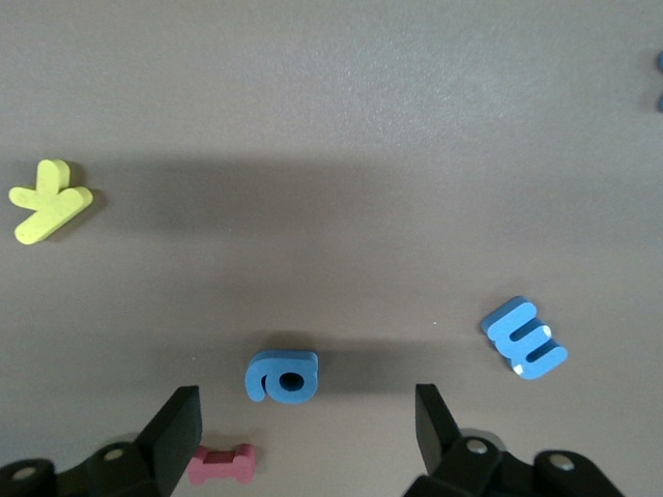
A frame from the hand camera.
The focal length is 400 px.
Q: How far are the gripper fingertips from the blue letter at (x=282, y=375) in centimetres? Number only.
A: 2.5
